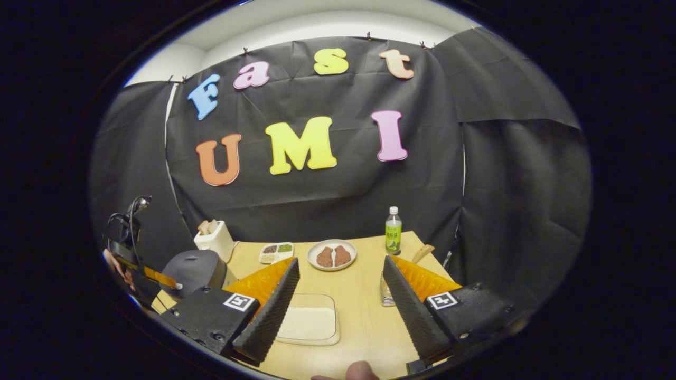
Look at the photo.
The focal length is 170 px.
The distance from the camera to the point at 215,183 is 78.2 cm.
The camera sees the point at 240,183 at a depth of 82.3 cm.
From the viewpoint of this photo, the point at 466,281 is 77.8 cm away.
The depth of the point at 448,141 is 81.3 cm.
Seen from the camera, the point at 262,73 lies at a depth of 67.9 cm.
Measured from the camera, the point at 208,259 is 34.6 cm away.
